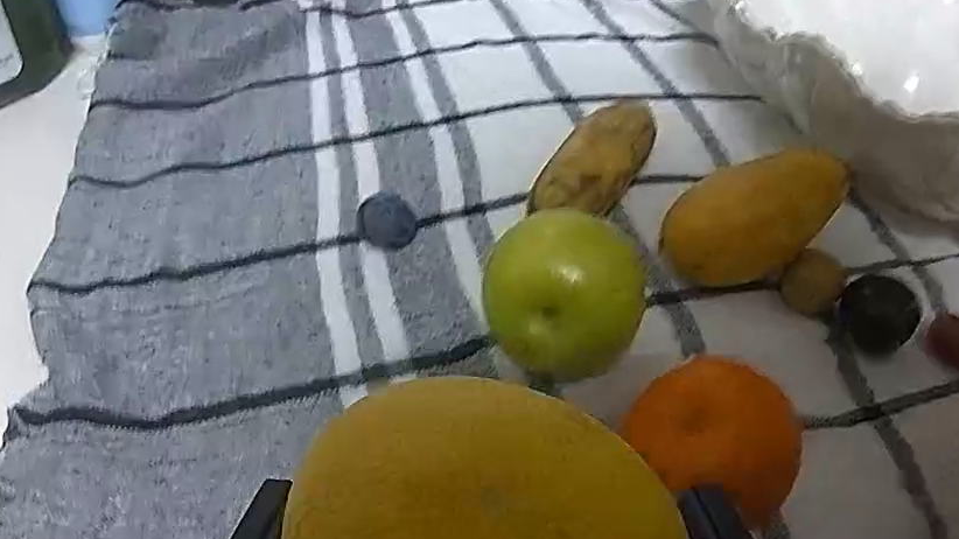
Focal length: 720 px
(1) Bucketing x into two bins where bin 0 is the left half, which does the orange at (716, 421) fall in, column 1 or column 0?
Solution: column 1
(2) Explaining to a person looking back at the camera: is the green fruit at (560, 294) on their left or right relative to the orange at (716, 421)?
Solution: right
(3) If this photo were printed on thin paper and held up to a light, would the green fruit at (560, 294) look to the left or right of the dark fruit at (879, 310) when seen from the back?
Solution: right
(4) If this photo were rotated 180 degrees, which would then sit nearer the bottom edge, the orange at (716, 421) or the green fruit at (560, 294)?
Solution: the green fruit
